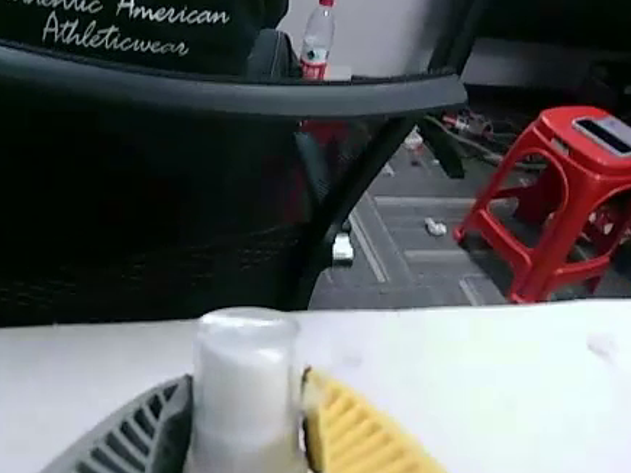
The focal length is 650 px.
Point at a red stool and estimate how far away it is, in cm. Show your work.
Position in the image: (598, 157)
Endpoints: (513, 277), (619, 120)
Apparent size = √((619 - 513)² + (277 - 120)²) = 189 px
Actual size ≈ 47.0 cm
Depth = focal length · actual size / apparent size = 650 · 47.0 / 189 = 161.6 cm
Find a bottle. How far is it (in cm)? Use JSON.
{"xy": [321, 26], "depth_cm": 141.0}
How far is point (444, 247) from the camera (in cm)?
181.2
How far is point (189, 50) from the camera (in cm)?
77.2
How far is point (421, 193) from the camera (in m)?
1.968
